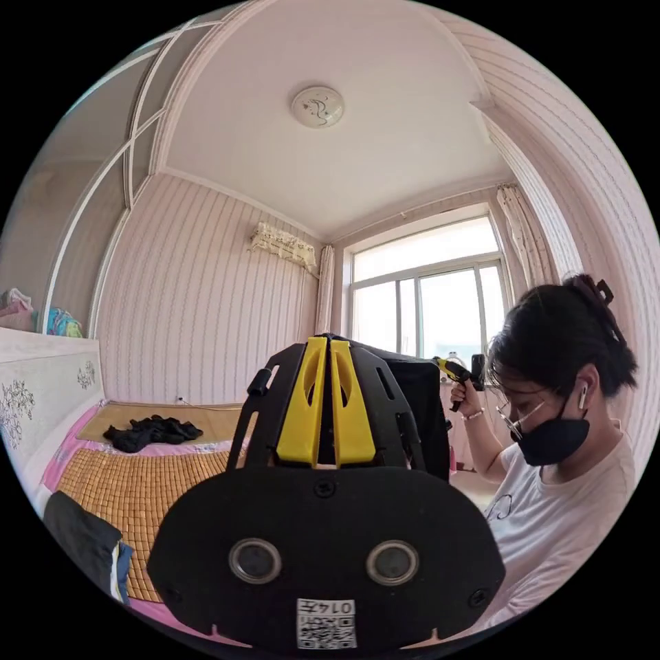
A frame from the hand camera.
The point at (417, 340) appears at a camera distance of 241 centimetres.
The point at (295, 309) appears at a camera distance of 317 centimetres.
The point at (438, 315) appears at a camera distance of 230 centimetres.
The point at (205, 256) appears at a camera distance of 211 centimetres.
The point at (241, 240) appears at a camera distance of 246 centimetres.
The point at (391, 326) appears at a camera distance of 278 centimetres.
